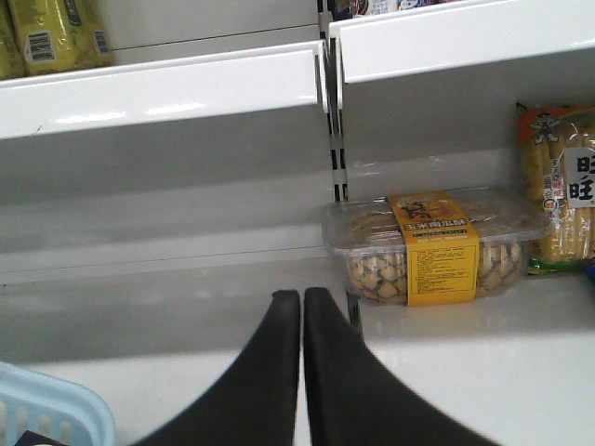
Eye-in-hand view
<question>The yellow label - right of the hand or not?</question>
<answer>yep</answer>
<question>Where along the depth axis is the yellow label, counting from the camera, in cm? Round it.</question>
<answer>47 cm</answer>
